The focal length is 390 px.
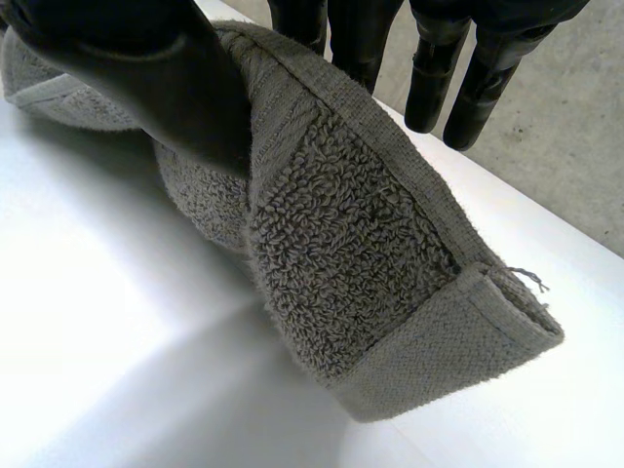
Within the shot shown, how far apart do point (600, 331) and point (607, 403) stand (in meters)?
0.103

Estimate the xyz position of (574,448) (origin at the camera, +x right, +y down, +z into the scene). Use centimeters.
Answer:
(18.5, 15.2, 26.5)

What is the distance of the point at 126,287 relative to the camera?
236 millimetres

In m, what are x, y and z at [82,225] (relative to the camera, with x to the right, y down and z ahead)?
(-0.152, -0.003, 0.256)

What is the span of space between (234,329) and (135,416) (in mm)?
71

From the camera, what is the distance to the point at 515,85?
0.583 meters

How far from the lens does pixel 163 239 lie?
26.9 cm

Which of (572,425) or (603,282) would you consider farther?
(603,282)

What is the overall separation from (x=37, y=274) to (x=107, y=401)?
91mm

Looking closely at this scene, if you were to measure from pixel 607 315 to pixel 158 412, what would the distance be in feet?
1.513

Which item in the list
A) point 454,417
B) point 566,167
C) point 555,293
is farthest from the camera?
point 566,167

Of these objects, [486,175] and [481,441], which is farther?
[486,175]

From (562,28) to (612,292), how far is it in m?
0.364

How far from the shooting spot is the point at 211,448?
191 millimetres

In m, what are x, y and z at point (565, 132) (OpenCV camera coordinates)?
(0.379, -0.146, 0.562)

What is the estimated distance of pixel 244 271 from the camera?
270 mm

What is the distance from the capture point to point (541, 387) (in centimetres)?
30.0

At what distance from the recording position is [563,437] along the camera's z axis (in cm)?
27.0

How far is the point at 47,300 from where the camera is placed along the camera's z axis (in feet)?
0.706

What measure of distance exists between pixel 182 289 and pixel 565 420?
294 mm

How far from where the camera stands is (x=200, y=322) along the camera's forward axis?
23.6 centimetres

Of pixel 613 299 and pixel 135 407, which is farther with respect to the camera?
pixel 613 299

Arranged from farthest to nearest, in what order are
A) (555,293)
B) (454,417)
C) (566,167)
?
(566,167)
(555,293)
(454,417)
